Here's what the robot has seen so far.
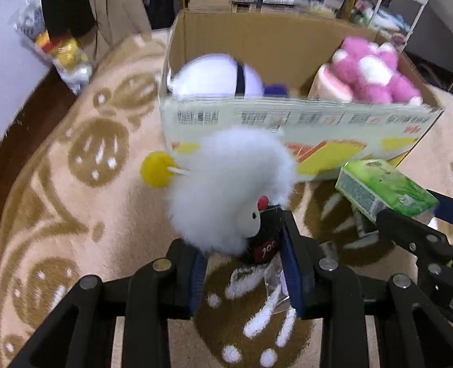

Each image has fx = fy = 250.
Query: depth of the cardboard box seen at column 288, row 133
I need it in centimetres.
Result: 16.7 cm
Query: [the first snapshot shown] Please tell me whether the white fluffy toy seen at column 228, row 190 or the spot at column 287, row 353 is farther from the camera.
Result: the spot at column 287, row 353
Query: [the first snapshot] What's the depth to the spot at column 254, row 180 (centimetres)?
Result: 9.3 cm
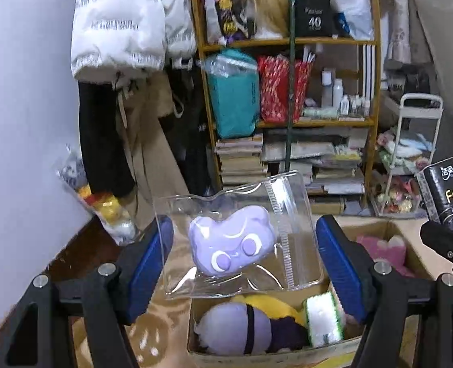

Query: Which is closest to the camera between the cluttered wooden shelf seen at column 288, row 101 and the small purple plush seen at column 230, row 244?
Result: the small purple plush
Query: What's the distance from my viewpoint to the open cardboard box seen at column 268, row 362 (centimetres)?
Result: 17.1 cm
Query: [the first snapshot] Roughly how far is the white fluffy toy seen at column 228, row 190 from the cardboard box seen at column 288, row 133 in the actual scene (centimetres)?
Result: 9.8 cm
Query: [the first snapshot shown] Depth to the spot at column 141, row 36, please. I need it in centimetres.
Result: 40.3 cm
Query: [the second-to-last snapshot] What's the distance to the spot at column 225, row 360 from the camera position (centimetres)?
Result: 17.4 cm
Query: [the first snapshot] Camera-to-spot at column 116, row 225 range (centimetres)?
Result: 22.6 cm
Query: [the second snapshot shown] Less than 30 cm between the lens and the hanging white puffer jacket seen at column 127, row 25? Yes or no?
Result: no
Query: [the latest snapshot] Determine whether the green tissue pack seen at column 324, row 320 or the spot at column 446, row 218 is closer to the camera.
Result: the spot at column 446, row 218
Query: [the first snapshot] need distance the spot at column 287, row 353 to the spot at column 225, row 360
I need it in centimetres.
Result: 5.5 cm
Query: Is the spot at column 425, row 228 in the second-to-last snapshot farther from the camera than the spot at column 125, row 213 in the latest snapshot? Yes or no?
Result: no
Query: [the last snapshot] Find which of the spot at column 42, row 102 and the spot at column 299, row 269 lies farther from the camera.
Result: the spot at column 42, row 102
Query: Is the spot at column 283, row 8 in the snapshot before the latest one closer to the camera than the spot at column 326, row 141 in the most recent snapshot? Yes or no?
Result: yes
